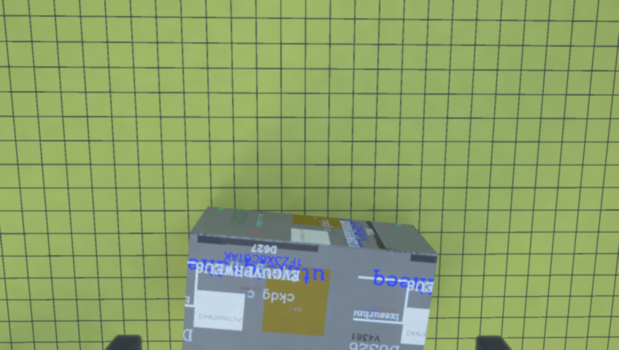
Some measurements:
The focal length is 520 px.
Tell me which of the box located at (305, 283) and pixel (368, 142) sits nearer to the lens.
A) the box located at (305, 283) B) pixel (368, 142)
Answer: A
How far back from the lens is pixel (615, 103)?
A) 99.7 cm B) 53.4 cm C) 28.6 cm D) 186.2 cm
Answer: C
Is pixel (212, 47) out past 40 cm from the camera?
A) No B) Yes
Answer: A
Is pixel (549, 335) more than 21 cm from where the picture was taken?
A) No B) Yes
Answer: B
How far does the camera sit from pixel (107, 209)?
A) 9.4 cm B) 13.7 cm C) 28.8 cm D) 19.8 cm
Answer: C
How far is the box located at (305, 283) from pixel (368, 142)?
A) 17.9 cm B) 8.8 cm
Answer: B
